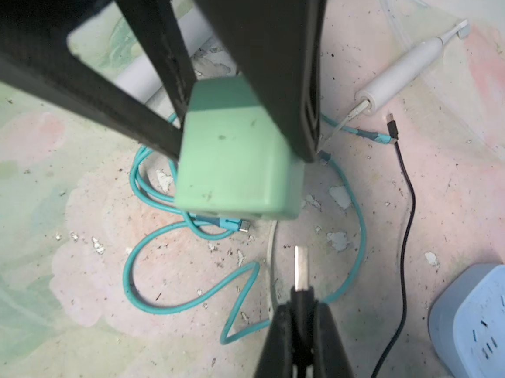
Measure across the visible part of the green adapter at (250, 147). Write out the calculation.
Actual span: about 3.9 cm
Edges: (182, 142), (292, 151)
Span in the image = sqrt((292 - 182)^2 + (151 - 142)^2) = 110 px
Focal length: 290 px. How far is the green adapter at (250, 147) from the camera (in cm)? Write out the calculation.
Depth = focal length * actual span / span in the image = 290 * 3.9 / 110 = 10.3 cm
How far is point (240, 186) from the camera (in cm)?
9.5
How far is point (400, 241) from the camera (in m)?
0.26
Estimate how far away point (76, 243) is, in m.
0.19
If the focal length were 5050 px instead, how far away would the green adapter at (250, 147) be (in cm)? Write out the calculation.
Depth = focal length * actual span / span in the image = 5050 * 3.9 / 110 = 179.0 cm
